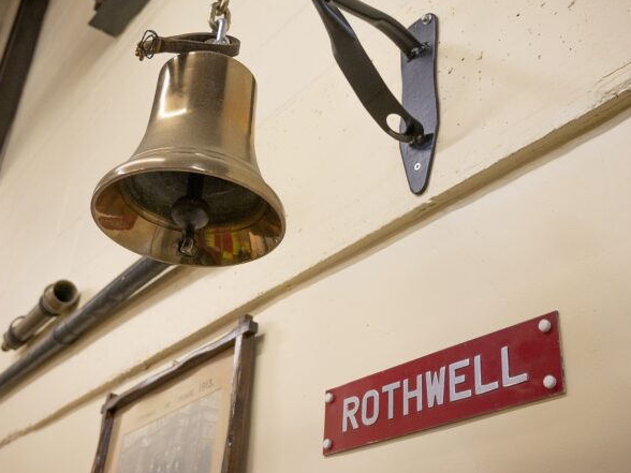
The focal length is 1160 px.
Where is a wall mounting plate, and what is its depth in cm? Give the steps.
Pixel: (421, 101)
Edge pixels: (419, 193), (425, 16)
Size in pixels = sqrt((425 - 419)^2 + (193 - 16)^2) = 177 px
True size ≈ 24.6 cm
Distance from the camera = focal length * true size / size in pixels = 1160 * 24.6 / 177 = 161.2 cm
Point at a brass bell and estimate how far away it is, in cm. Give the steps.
Pixel: (195, 173)
Edge pixels: (179, 263), (213, 52)
Size in pixels = sqrt((213 - 179)^2 + (263 - 52)^2) = 214 px
True size ≈ 28.2 cm
Distance from the camera = focal length * true size / size in pixels = 1160 * 28.2 / 214 = 152.9 cm
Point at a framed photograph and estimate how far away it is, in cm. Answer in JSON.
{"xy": [170, 472], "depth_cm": 179.1}
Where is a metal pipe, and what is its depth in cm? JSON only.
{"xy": [48, 343], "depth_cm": 239.7}
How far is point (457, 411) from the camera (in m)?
1.366
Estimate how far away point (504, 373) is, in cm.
133.4
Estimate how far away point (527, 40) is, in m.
1.490
